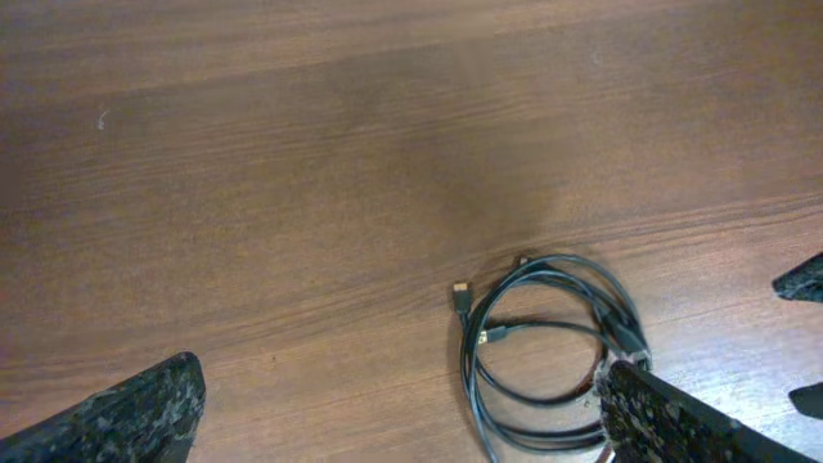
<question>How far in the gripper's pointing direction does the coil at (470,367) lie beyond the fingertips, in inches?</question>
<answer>Close to 8.3 in.</answer>
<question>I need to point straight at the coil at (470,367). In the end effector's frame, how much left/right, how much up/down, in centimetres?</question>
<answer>Shift 5.2 cm to the right and 19.9 cm down.</answer>
